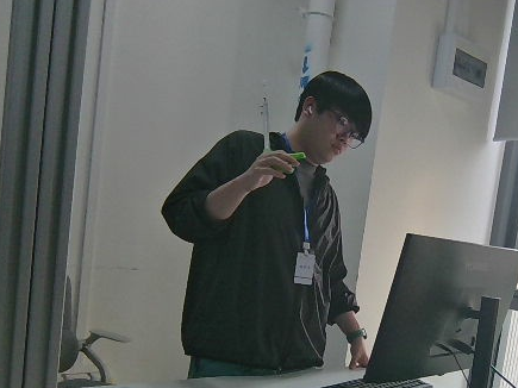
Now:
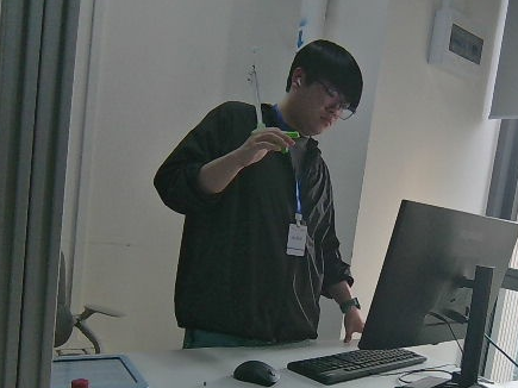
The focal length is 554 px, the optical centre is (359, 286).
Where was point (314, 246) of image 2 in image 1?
[322, 275]
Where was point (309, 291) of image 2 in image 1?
[315, 320]
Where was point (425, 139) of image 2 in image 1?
[430, 162]
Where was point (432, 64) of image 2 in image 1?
[436, 89]
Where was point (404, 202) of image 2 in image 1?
[409, 235]
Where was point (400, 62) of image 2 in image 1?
[404, 87]
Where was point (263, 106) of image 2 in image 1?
[272, 134]
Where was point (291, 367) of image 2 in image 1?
out of view
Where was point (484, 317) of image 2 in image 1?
[490, 348]
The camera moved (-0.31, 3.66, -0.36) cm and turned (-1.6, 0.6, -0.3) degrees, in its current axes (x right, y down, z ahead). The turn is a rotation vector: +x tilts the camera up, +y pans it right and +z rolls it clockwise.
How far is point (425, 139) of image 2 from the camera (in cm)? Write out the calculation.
Same point in image 1: (430, 162)
Lens distortion: small
Without the rotation = (430, 162) rotated by (1.6, -0.6, 0.3) degrees = (425, 146)
Disparity in y = 146 - 139 = 7 px, too small to triangulate
Depth by eye ~ 265.0 cm
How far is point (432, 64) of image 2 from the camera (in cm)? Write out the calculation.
Same point in image 1: (436, 89)
Lens distortion: small
Without the rotation = (436, 89) rotated by (1.6, -0.6, 0.3) degrees = (432, 72)
Disparity in y = 72 - 64 = 8 px, too small to triangulate
Depth by eye ~ 256.5 cm
